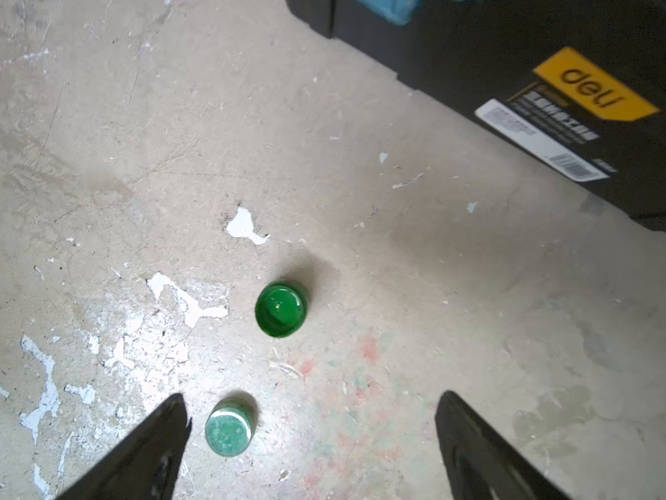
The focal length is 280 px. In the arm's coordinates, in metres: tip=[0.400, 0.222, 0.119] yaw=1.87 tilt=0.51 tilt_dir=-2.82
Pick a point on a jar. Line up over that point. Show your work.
Jar: at (282, 310)
Where the gripper would land: (313, 332)
Offset right in the image ≈ -0.019 m
Offset up in the image ≈ 0.019 m
Image right, in the arm's axes = (cos(yaw), sin(yaw)) = (cos(1.87), sin(1.87)) = (-0.295, 0.956)
Image up, in the arm's axes = (-sin(yaw), cos(yaw)) = (-0.956, -0.295)
Move = offset right × image right + offset up × image up = -0.019 × (-0.295, 0.956) + 0.019 × (-0.956, -0.295) = (-0.013, -0.024) m
Target = tip + move = (0.400, 0.222) + (-0.013, -0.024) = (0.387, 0.198) m
Length of the move = √((-0.013)² + (-0.024)²) = 0.027 m
Lined up before moving (within 0.02 m)? 0.027 ≥ 0.02, so no
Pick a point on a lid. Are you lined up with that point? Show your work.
Lid: at (228, 432)
Where the gripper would land: (313, 332)
Offset right in the image ≈ -0.057 m
Offset up in the image ≈ -0.062 m
Image right, in the arm's axes = (cos(yaw), sin(yaw)) = (cos(1.87), sin(1.87)) = (-0.295, 0.956)
Image up, in the arm's axes = (-sin(yaw), cos(yaw)) = (-0.956, -0.295)
Move = offset right × image right + offset up × image up = -0.057 × (-0.295, 0.956) + (-0.062) × (-0.956, -0.295) = (0.076, -0.036) m
Target = tip + move = (0.400, 0.222) + (0.076, -0.036) = (0.476, 0.186) m
Length of the move = √(0.076² + (-0.036)²) = 0.084 m
Lined up (within 0.02 m)? 0.084 ≥ 0.02, so no
